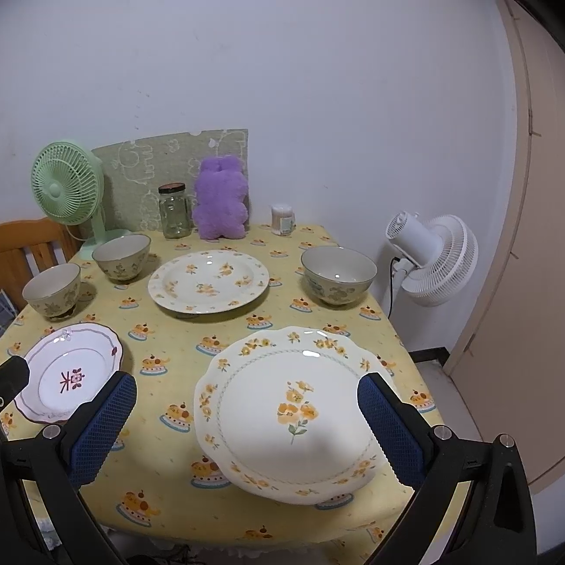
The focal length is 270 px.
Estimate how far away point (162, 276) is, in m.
0.46
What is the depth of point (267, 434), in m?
0.24
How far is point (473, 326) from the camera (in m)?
0.91
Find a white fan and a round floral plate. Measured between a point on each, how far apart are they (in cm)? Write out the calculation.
White fan: at (433, 257), depth: about 59.6 cm
Round floral plate: at (208, 280), depth: about 49.6 cm
Gap across the image: about 58.7 cm
Depth gap = 59.6 - 49.6 = 10.0 cm
Total distance = sqrt(gap across the image^2 + depth gap^2) = sqrt(58.7^2 + 10.0^2) = 59.5 cm
